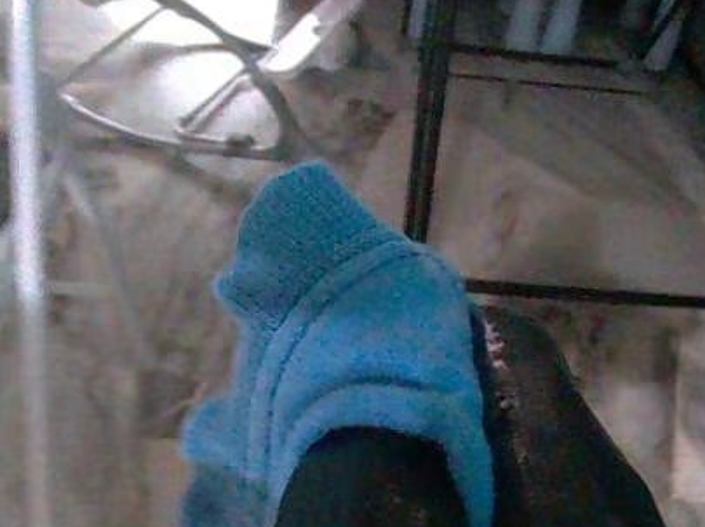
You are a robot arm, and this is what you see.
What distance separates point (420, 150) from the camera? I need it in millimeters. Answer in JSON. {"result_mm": 916}
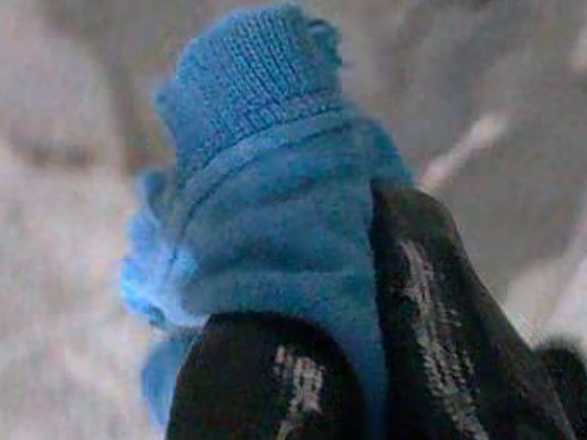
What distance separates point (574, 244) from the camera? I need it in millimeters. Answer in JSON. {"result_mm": 666}
